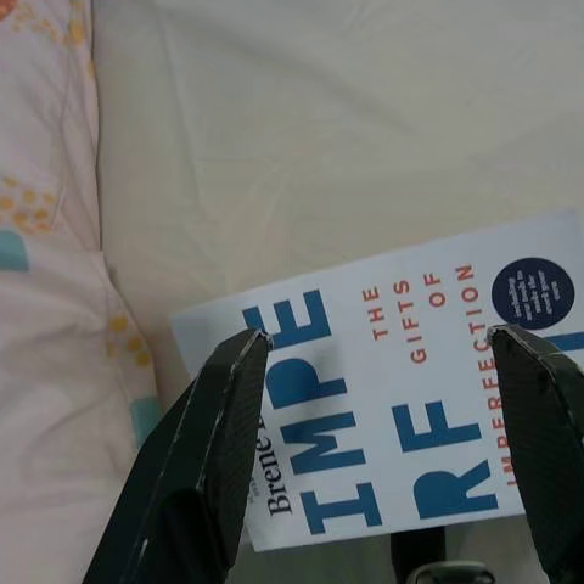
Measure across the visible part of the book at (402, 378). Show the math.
Real size ≈ 14.3 cm
Edges: (372, 258), (439, 524)
Size in pixels = sqrt((439 - 372)^2 + (524 - 258)^2) = 274 px
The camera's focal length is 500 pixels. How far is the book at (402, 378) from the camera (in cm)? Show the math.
Distance = focal length * real size / size in pixels = 500 * 14.3 / 274 = 26.1 cm
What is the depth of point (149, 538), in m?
0.062
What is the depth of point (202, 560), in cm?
7.4
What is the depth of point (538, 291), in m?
0.233
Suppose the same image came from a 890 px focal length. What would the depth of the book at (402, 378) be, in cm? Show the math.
Distance = focal length * real size / size in pixels = 890 * 14.3 / 274 = 46.4 cm
